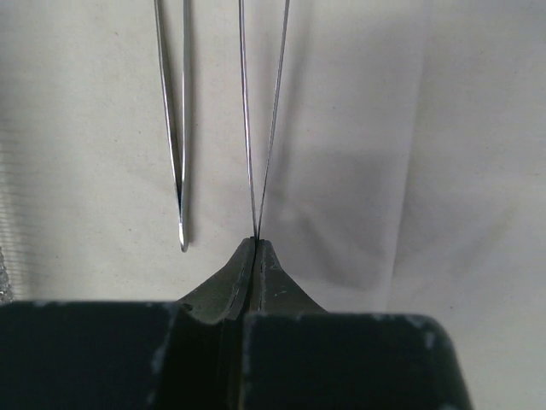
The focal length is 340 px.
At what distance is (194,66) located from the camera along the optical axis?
0.135 metres

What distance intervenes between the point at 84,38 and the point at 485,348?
241mm

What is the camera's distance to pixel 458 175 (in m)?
0.147

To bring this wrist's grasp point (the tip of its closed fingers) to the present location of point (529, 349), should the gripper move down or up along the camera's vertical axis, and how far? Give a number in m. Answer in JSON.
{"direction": "down", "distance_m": 0.058}

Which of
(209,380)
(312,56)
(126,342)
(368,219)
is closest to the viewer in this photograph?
(126,342)

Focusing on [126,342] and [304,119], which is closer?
[126,342]

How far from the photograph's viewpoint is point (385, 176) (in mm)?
148

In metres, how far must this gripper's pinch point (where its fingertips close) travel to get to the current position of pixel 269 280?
0.054

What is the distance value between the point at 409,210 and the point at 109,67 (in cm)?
14.4

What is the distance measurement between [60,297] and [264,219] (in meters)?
0.113

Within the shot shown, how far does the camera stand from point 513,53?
132 mm

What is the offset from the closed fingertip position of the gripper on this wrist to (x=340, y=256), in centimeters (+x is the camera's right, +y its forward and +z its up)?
(3.9, 1.1, -0.6)

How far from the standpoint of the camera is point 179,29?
0.131 meters

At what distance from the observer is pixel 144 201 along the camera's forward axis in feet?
0.501

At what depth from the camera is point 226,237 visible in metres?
0.158

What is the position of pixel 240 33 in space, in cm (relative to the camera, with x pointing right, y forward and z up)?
(-1.2, 13.1, 6.8)

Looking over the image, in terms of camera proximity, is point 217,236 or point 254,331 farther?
point 217,236

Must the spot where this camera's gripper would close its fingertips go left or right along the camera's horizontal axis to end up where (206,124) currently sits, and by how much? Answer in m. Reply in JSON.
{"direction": "left", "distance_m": 0.022}

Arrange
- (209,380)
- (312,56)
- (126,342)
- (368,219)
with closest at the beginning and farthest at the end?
(126,342) < (209,380) < (312,56) < (368,219)

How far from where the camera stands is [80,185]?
0.495ft

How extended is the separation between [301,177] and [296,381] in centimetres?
12.3

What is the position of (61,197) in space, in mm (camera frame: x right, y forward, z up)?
(-97, 153, 4)

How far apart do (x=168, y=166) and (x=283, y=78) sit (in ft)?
0.205

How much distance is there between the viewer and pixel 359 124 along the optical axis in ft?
0.464

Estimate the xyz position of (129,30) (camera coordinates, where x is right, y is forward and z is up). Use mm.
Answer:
(-56, 131, 70)

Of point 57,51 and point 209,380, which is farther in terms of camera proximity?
point 57,51
